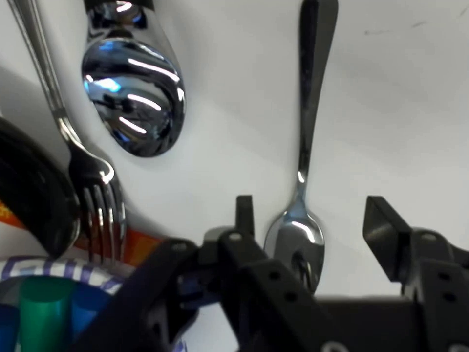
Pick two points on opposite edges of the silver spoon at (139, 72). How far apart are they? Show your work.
Actual size ≈ 4.4 cm
Edge pixels: (86, 90), (176, 60)
Apparent size = sqrt((176 - 86)^2 + (90 - 60)^2) = 95 px
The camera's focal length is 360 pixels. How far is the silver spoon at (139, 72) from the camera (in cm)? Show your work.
Distance = focal length * actual size / apparent size = 360 * 4.4 / 95 = 16.7 cm
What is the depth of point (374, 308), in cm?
9.3
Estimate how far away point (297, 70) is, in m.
0.19
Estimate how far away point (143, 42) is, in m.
0.16
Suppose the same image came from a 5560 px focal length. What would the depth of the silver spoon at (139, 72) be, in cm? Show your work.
Distance = focal length * actual size / apparent size = 5560 * 4.4 / 95 = 257.5 cm
